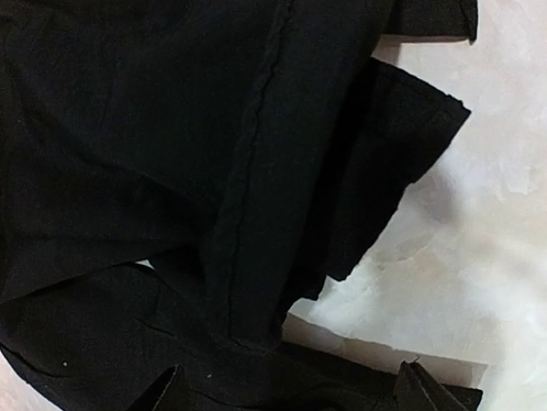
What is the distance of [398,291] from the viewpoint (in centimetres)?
16.8

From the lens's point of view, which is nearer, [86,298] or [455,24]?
[455,24]

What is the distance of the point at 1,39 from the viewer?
0.651 ft

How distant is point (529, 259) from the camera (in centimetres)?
15.0

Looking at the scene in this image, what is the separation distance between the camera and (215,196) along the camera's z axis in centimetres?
16.6

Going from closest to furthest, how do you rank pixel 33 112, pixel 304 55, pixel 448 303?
pixel 304 55
pixel 448 303
pixel 33 112

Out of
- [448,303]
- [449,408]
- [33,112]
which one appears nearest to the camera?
[449,408]

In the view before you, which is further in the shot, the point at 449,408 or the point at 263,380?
the point at 263,380

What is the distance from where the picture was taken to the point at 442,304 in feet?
0.537

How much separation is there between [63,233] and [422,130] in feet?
0.649

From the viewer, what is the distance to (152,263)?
18.8 cm

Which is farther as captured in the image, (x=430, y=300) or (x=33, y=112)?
(x=33, y=112)

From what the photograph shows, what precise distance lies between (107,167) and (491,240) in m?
0.198

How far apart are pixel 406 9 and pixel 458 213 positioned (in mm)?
96

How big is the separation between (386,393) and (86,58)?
24.1 centimetres

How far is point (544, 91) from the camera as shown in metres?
0.138

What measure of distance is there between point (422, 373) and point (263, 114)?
109 mm

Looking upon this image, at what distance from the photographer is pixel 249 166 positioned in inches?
5.92

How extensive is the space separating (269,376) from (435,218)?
0.113 meters

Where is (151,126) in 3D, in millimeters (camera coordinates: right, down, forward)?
(-61, -39, 177)

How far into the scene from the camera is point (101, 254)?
0.633 feet

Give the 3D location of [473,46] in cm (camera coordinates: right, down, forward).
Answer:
(9.2, -7.3, 14.5)

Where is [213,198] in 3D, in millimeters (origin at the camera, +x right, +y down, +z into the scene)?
(-27, -3, 167)
